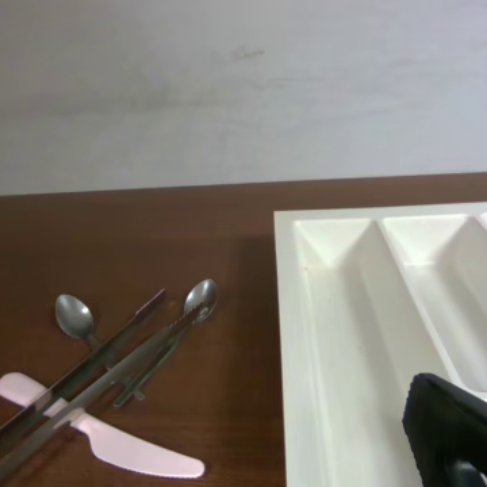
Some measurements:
What planar nudge makes the fingers point straight at the pale pink plastic knife?
[A] left 5.0 cm, then down 16.2 cm
[B] left 5.0 cm, then up 16.2 cm
[C] right 5.0 cm, then down 16.2 cm
[D] right 5.0 cm, then up 16.2 cm
=> A
If the end effector travels 5 cm straight along where it's pointed, does it stop short of the pale pink plastic knife?
[A] No
[B] Yes
=> B
